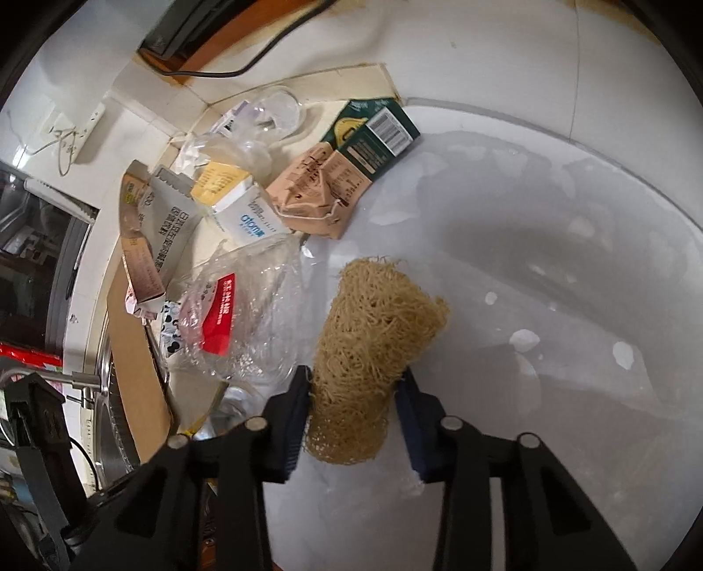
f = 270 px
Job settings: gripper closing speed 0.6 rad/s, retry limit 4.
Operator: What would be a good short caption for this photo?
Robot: Gripper reaching for a loofah beside discarded packaging
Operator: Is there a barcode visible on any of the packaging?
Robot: Yes, there is.
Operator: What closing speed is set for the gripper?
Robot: 0.6 rad/s
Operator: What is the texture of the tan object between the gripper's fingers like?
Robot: It has a rough, fibrous texture like a tangled mesh.
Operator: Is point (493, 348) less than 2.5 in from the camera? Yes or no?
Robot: no
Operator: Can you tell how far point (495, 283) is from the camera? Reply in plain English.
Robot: Measured from the camera, point (495, 283) is 5.1 in away.
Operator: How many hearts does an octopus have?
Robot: Three
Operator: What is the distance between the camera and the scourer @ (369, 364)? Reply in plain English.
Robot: Relative to the camera, the scourer @ (369, 364) sits at a depth of 4.0 in.
